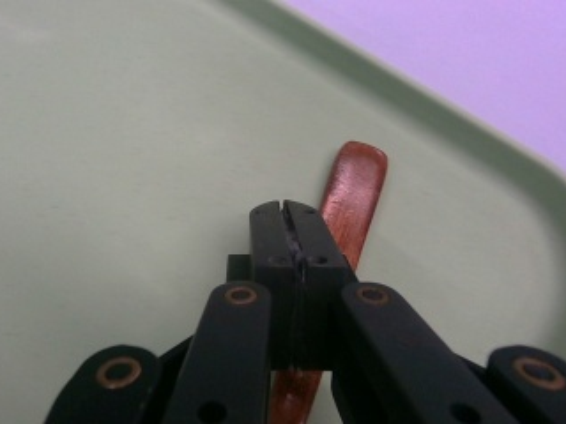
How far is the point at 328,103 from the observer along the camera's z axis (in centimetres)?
13.4

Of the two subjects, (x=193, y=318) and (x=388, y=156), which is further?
(x=388, y=156)

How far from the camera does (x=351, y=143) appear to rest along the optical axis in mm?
126

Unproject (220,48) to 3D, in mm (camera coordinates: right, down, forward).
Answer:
(-23, -60, 140)

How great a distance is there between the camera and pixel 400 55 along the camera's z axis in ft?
0.48

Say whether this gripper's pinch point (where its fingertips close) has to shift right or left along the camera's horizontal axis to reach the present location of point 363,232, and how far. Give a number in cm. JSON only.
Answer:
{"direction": "right", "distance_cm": 2.5}

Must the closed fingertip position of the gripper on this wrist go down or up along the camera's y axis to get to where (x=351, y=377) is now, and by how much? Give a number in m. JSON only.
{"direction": "down", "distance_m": 0.021}

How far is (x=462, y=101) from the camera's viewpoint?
14.2cm

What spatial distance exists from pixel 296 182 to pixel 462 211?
52 mm

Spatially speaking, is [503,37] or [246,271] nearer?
[246,271]

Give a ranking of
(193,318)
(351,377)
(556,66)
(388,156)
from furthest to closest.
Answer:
(556,66), (388,156), (193,318), (351,377)

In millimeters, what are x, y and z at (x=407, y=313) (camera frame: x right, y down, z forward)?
(21, 17, 67)

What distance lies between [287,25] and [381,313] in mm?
112

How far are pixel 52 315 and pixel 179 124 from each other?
2.82 inches

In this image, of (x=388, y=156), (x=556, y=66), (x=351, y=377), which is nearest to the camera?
(x=351, y=377)

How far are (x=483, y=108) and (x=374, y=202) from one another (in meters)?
0.06

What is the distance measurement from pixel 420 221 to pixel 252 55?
0.08m

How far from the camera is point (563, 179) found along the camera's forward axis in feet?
0.39

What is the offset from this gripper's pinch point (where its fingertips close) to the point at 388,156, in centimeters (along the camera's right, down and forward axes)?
(3.5, -2.7, 1.6)

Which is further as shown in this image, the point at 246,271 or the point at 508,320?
the point at 508,320

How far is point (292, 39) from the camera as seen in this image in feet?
0.46

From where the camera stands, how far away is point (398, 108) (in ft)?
0.44

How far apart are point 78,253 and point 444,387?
0.10 meters

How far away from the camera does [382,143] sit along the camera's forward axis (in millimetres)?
130

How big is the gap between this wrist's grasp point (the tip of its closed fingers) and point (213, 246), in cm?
2.0

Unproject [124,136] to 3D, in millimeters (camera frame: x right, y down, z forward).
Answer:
(-54, -26, 126)

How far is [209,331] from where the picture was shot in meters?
0.06
